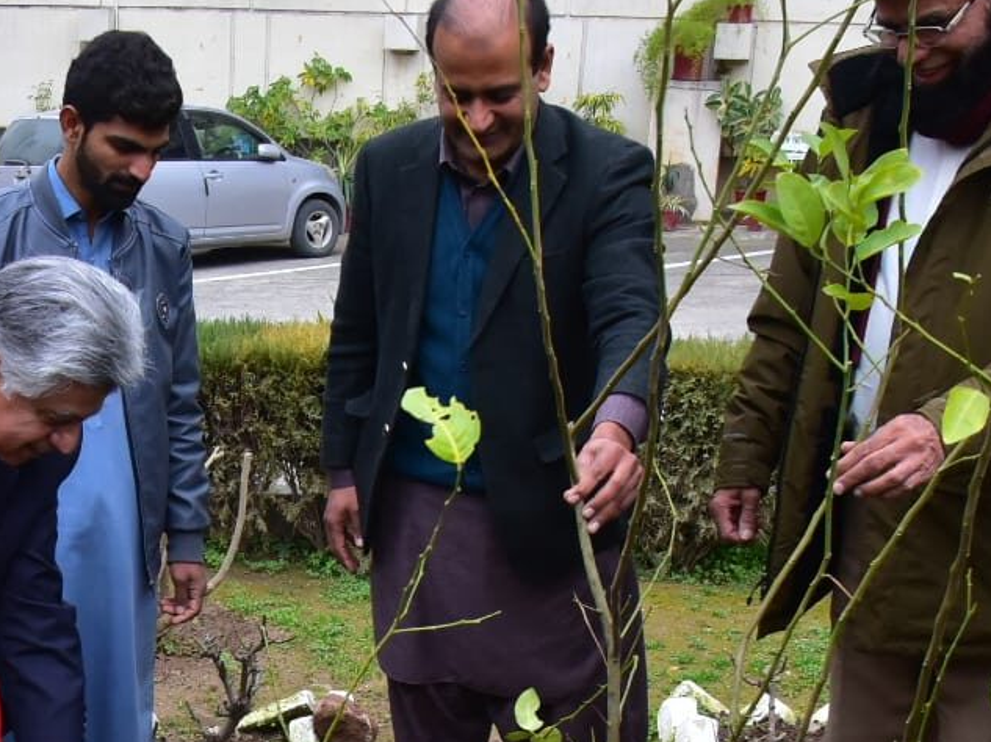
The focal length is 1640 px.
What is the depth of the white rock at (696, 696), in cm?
515.6
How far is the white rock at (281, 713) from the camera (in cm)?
509.2
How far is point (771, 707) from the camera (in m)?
4.965
